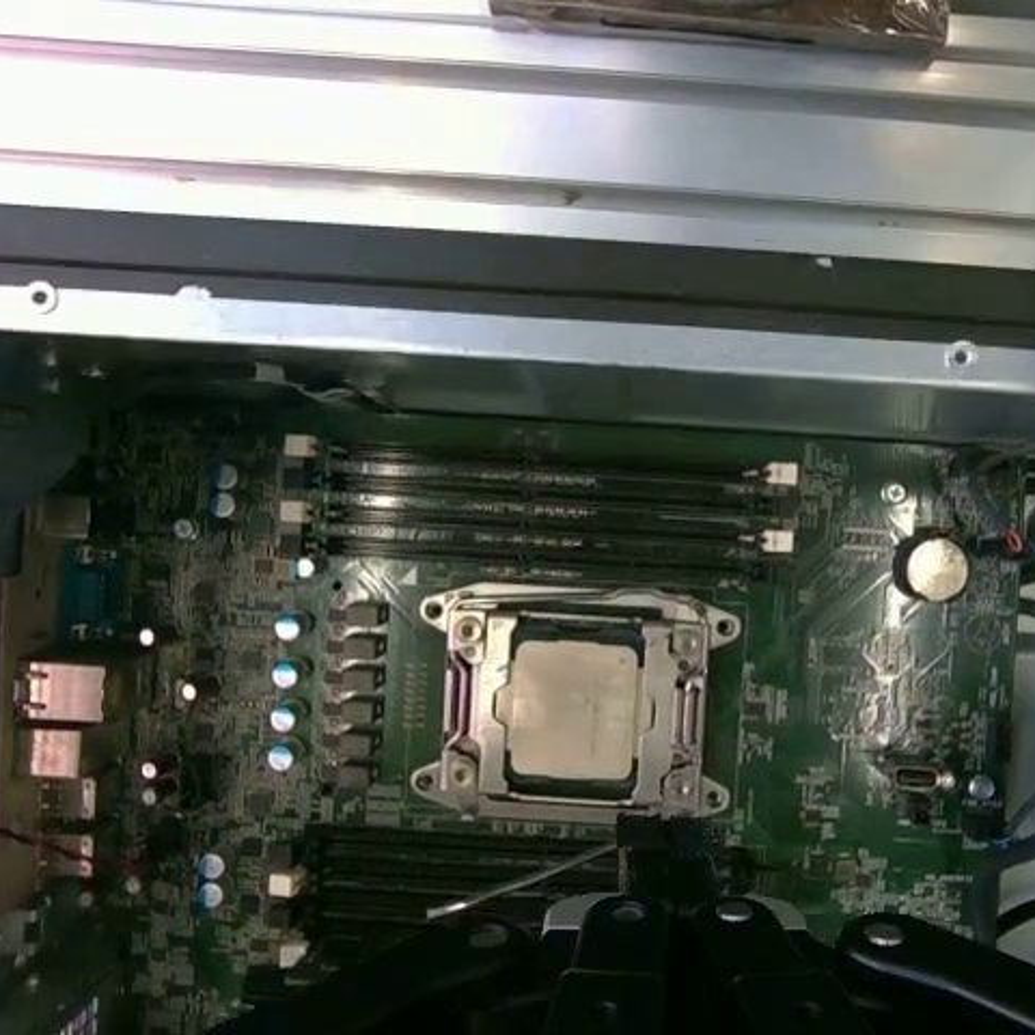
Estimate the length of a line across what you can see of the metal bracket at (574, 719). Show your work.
Actual span ≈ 7.6 cm
Opposite edges: (569, 819), (581, 586)
Span in the image = √((581 - 569)² + (819 - 586)²) = 233 px
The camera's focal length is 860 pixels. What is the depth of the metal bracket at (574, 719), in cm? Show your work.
Depth = focal length × actual span / span in the image = 860 × 7.6 / 233 = 28.1 cm
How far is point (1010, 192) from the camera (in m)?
0.304
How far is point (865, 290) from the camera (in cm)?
12.8
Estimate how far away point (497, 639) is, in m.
0.273
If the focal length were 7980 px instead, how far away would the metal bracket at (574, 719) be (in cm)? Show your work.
Depth = focal length × actual span / span in the image = 7980 × 7.6 / 233 = 260.3 cm
